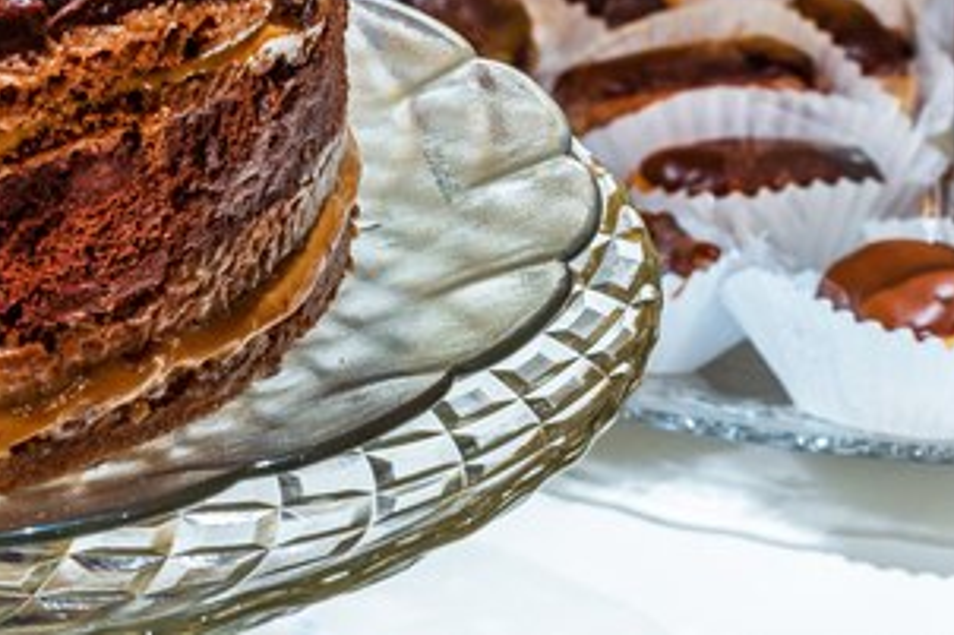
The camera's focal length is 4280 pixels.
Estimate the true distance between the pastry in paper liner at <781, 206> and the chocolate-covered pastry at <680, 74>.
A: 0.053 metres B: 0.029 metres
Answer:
A
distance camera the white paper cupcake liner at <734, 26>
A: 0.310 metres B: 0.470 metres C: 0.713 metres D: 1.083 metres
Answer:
D
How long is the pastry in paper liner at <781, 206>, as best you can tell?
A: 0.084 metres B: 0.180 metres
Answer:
A
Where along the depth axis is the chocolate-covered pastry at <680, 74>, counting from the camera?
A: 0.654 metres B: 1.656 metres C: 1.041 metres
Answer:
C
